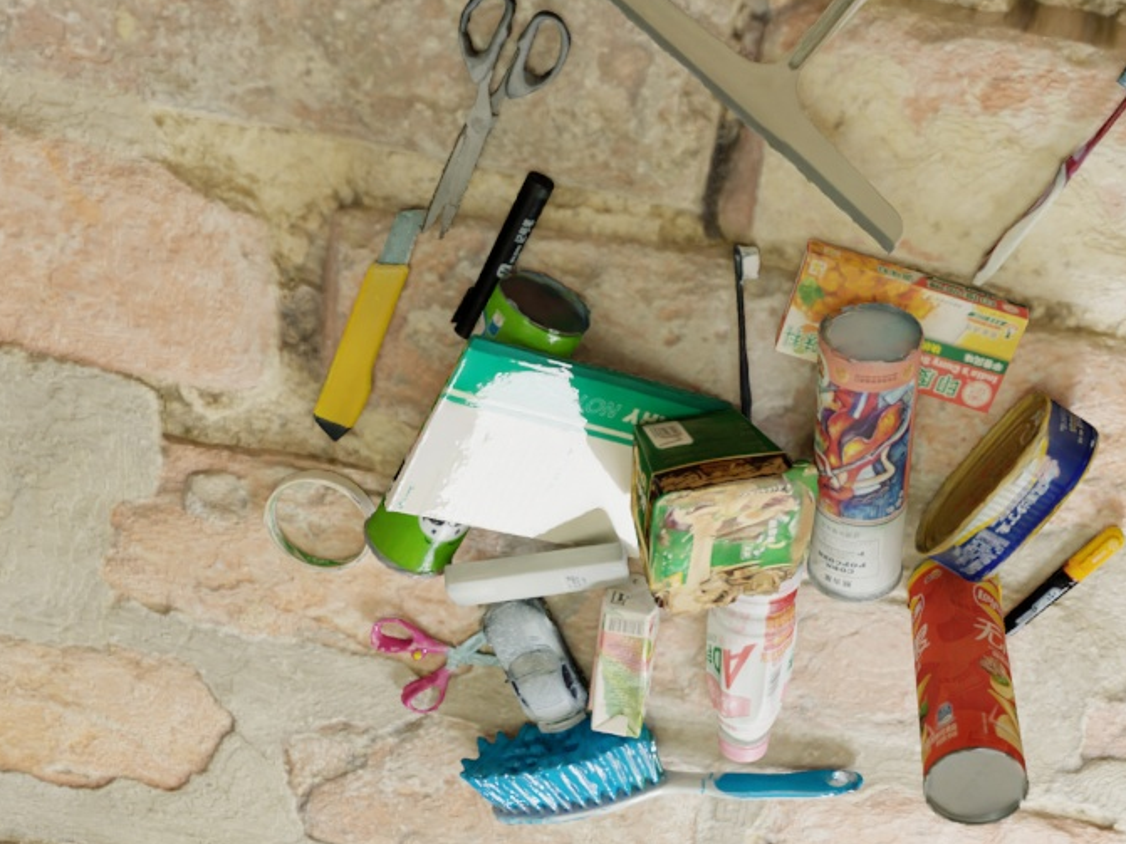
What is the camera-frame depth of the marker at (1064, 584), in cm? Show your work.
Opposite edges: (1005, 628), (1122, 530)
True size across the line of sight ≈ 11.4 cm
Size in pixels = √((1122 - 1005)² + (628 - 530)²) = 153 px
Focal length ≈ 1540 px
Distance from the camera = focal length × true size / size in pixels = 1540 × 11.4 / 153 = 114.7 cm
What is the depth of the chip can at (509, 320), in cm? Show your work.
Opposite edges: (560, 281), (389, 568)
True size across the line of sight ≈ 23.7 cm
Size in pixels = √((560 - 389)² + (568 - 281)²) = 334 px
Distance from the camera = focal length × true size / size in pixels = 1540 × 23.7 / 334 = 109.3 cm
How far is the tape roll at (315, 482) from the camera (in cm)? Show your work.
Opposite edges: (263, 511), (374, 511)
True size across the line of sight ≈ 8.5 cm
Size in pixels = 374 - 263 = 111 px
Distance from the camera = focal length × true size / size in pixels = 1540 × 8.5 / 111 = 117.9 cm
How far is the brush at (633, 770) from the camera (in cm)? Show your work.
Opposite edges: (460, 772), (862, 775)
True size across the line of sight ≈ 32.8 cm
Size in pixels = √((862 - 460)² + (775 - 772)²) = 402 px
Distance from the camera = focal length × true size / size in pixels = 1540 × 32.8 / 402 = 125.7 cm
